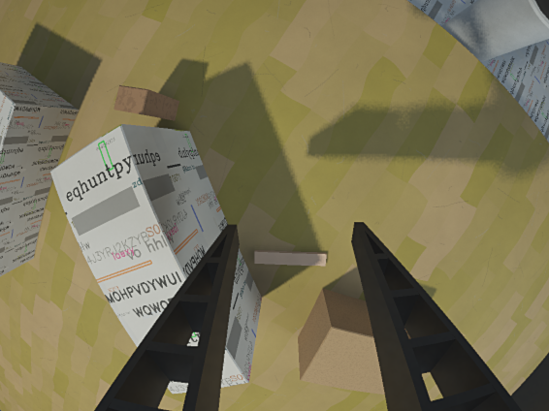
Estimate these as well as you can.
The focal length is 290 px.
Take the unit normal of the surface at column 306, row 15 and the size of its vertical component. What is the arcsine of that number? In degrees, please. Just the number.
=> 90
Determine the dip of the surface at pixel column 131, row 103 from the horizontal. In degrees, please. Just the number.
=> 0
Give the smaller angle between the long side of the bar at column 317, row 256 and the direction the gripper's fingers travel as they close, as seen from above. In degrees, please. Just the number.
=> 3
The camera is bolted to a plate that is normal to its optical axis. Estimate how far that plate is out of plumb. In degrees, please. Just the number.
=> 78
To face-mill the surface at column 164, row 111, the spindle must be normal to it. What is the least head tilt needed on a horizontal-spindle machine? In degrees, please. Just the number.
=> 0
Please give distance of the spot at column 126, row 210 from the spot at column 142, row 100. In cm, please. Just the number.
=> 8
